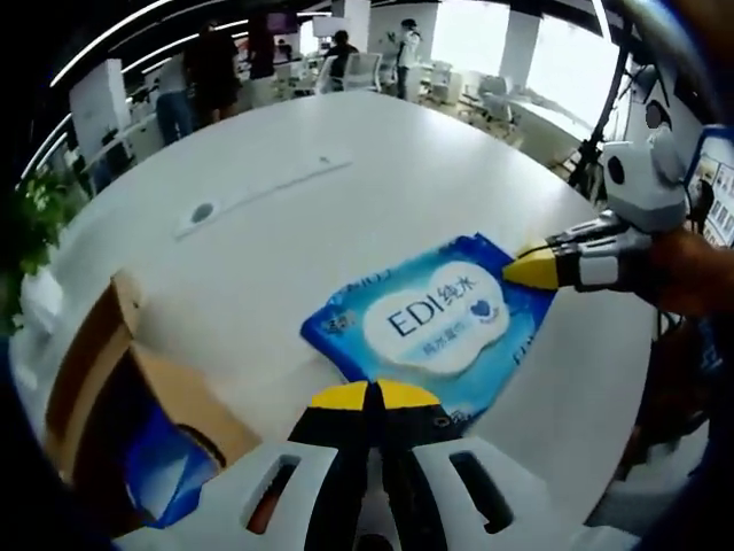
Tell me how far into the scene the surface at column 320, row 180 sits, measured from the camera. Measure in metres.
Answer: 0.327 m.
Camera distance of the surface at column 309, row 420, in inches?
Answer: 2.7 in.
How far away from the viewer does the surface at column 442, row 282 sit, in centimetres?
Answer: 17.1 cm.
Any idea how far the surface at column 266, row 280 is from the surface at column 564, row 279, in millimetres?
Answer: 262 mm.
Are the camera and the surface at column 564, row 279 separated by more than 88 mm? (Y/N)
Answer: Y.
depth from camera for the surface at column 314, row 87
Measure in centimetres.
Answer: 188.1 cm.
